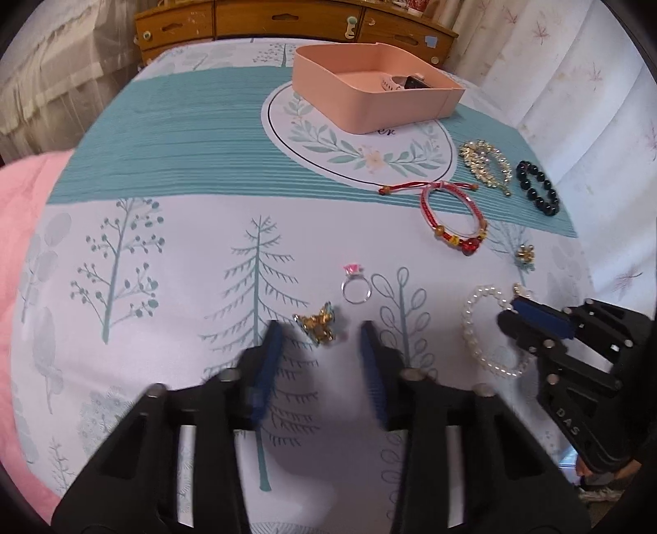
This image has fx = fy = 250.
[INFO] nearer item, point <518, 190> vs point <256, 354>: Point <256, 354>.
[INFO] depth reading for point <447, 267>: 16.2 cm.
[INFO] point <350, 183> camera depth: 18.0 cm.
[INFO] d(point <350, 183>, point <447, 267>): 9.3 cm.
